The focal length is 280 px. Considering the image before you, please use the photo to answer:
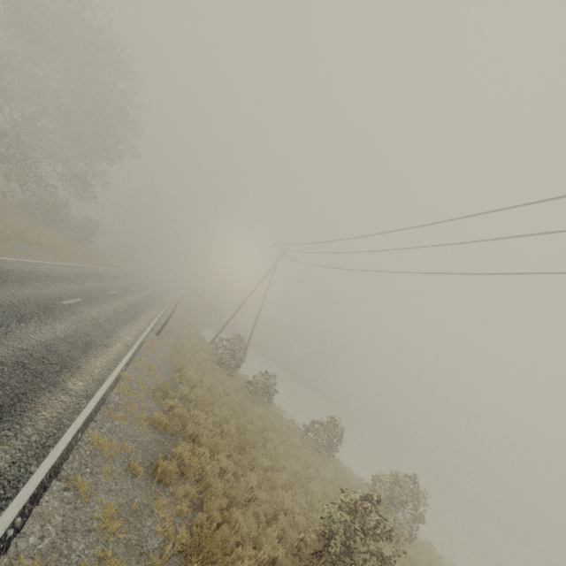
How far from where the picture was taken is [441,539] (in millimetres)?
19969

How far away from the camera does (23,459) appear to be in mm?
5059

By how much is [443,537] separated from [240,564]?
23.9 metres

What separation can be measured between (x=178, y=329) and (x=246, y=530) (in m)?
20.5

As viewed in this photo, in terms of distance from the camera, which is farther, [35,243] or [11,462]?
[35,243]

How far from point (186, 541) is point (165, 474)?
5.96ft

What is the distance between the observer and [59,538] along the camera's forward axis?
4477mm

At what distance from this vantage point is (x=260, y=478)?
9828 millimetres

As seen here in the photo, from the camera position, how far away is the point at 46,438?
19.0 feet

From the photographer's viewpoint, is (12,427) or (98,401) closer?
(12,427)

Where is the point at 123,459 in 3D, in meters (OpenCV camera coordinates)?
(-3.88, 4.29, 6.88)

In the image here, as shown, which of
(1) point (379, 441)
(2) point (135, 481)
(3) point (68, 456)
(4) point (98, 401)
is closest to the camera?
(3) point (68, 456)

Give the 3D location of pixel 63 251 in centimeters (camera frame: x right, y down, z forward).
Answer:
(-1841, -263, 2370)

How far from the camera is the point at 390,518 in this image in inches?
308

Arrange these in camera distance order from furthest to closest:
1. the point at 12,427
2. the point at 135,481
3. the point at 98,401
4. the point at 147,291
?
the point at 147,291
the point at 98,401
the point at 135,481
the point at 12,427

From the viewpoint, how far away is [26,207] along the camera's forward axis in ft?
89.8

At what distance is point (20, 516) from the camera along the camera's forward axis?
4.30m

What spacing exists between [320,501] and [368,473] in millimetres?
16326

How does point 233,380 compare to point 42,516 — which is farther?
point 233,380

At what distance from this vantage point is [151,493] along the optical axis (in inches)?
255
